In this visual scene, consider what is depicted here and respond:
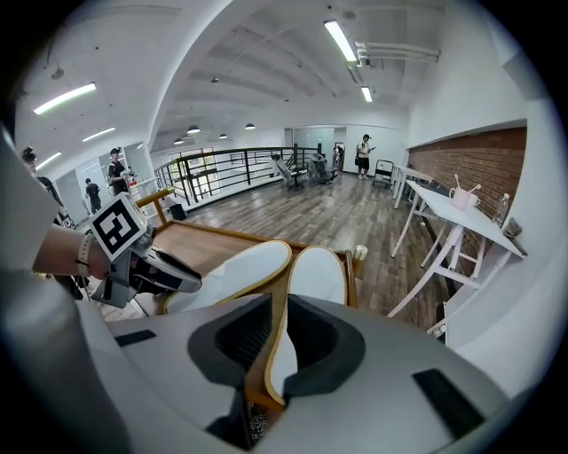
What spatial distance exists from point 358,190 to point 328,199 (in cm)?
126.9

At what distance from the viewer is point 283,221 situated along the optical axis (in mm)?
1801

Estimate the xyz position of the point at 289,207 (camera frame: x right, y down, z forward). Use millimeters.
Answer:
(145, -359, 2177)

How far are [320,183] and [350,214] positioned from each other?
6.382 ft

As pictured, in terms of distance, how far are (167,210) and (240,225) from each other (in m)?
2.052

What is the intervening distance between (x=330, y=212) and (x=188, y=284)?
206.6 cm

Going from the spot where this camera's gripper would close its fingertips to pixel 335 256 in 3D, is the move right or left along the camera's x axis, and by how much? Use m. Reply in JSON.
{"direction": "right", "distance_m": 0.124}

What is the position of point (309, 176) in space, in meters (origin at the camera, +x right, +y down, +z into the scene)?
(0.697, -1.324, 3.114)

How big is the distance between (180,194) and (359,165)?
562.4cm

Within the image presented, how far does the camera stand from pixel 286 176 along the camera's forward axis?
9.687ft

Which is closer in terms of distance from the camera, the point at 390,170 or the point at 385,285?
the point at 385,285

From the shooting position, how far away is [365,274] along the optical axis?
98.9 centimetres

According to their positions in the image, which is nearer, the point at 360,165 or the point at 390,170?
the point at 390,170

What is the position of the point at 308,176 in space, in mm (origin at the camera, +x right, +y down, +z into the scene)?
(649, -1250, 2995)

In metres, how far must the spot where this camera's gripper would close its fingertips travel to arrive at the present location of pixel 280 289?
0.132

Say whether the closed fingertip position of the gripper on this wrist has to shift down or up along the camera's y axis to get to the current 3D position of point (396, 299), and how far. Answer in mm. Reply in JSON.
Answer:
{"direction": "down", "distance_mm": 474}

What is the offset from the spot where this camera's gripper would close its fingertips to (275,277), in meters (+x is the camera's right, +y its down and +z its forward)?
(-0.003, 0.041, 0.143)

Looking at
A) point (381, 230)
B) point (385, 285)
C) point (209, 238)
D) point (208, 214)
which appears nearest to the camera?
point (209, 238)

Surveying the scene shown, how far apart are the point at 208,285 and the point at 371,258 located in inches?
54.04

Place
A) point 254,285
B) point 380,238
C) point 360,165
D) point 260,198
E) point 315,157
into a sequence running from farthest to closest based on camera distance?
point 360,165, point 315,157, point 260,198, point 380,238, point 254,285

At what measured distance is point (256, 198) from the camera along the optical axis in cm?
266.1

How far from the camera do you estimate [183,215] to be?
1.990m

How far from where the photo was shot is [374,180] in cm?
350.0

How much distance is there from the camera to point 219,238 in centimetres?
36.2

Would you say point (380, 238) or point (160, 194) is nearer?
point (160, 194)

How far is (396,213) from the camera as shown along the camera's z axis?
76.64 inches

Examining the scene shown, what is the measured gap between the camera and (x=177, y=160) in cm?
176.4
